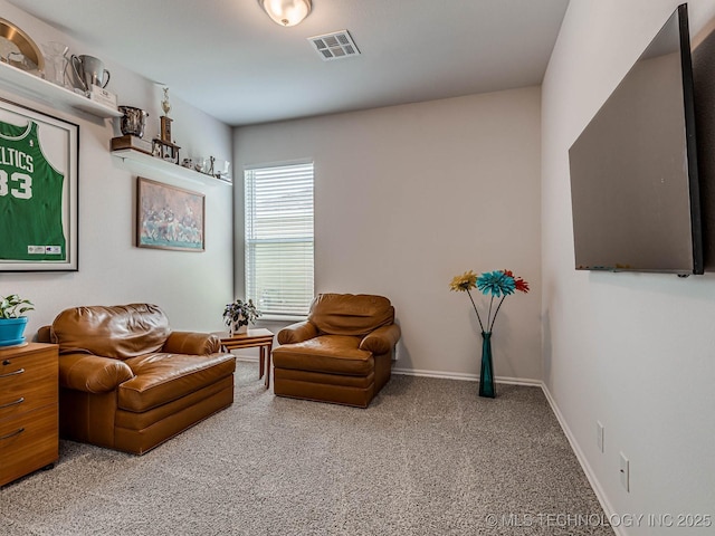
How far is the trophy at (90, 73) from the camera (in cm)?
279.9
